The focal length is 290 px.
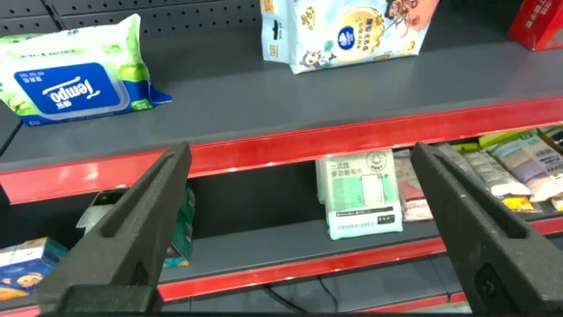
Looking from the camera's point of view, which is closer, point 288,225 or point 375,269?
point 288,225

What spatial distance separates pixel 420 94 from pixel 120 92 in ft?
1.253

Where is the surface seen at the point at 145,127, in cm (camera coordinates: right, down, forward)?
(-17.0, -4.6, 35.8)

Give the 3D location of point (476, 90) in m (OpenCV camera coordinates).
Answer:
(0.251, -0.096, 0.366)

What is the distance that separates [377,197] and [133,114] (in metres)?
0.537

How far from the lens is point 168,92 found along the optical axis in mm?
408

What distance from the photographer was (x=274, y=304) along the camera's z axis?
3.075 feet

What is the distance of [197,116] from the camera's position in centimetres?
36.4

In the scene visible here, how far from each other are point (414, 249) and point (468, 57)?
1.477 feet

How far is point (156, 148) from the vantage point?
1.095ft

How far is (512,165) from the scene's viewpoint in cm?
77.2

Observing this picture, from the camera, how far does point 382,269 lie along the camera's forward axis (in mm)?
1016

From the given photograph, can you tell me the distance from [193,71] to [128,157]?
0.589 ft

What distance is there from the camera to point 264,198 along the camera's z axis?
2.629ft

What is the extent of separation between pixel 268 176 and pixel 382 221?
0.338 m

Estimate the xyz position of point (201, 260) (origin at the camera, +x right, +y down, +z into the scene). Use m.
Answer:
(-0.195, 0.233, 0.696)

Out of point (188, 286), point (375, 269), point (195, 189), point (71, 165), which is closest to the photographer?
point (71, 165)

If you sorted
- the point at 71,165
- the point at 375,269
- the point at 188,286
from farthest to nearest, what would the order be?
the point at 375,269, the point at 188,286, the point at 71,165

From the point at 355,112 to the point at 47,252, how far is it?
109.9cm

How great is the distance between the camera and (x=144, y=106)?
378mm

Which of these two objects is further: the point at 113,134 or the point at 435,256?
the point at 435,256

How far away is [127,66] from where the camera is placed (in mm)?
337

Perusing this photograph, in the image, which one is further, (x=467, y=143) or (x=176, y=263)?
(x=467, y=143)
